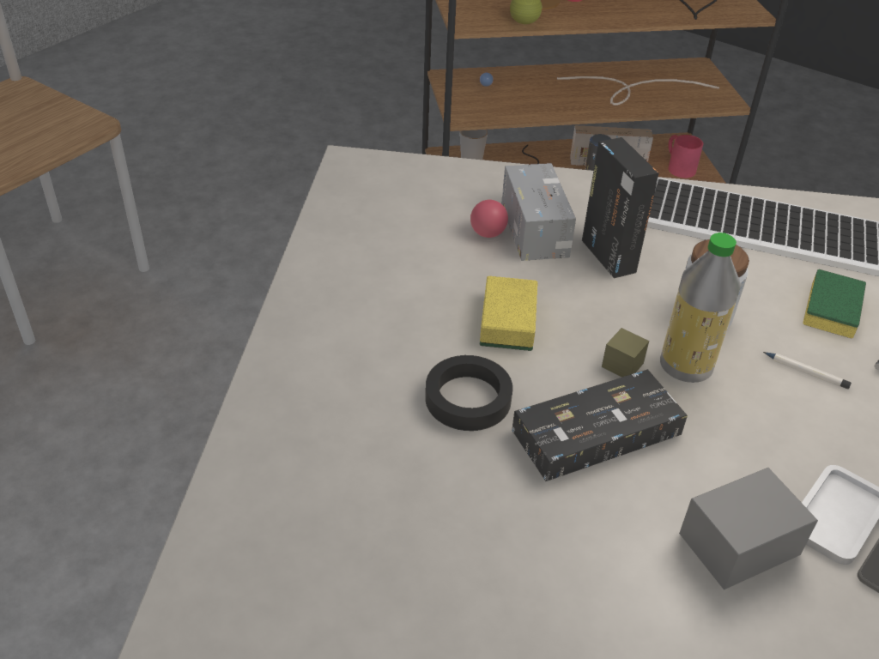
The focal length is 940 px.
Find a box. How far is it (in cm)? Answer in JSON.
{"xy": [747, 527], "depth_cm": 95.5}
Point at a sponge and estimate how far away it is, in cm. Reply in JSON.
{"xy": [509, 313], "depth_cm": 123.3}
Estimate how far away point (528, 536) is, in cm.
101.3
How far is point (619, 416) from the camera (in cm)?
110.1
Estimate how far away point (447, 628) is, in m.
0.929
